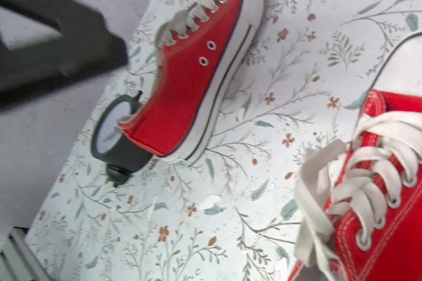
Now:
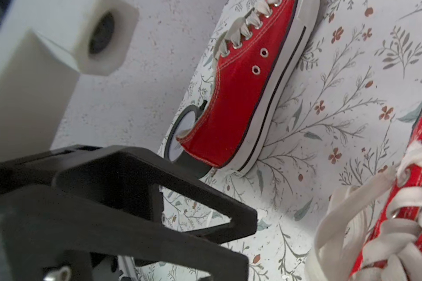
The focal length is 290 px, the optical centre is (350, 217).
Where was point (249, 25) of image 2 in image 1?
[194, 18]
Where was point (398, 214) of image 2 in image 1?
[356, 166]
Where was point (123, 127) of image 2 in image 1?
[24, 121]
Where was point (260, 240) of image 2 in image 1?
[214, 223]
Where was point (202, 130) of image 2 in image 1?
[147, 116]
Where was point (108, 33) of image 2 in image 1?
moved
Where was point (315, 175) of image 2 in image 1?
[270, 158]
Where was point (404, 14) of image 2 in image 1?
[343, 21]
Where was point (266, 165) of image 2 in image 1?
[216, 154]
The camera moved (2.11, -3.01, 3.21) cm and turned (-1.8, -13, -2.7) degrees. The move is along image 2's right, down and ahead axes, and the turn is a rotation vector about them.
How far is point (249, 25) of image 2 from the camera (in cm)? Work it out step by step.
In image 1: (194, 18)
Lens distortion: small, but non-square pixels can throw off triangulation
Depth ≈ 30.6 cm
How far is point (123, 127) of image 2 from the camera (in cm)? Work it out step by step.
In image 1: (24, 121)
Lens distortion: small, but non-square pixels can throw off triangulation
Depth ≈ 57.0 cm
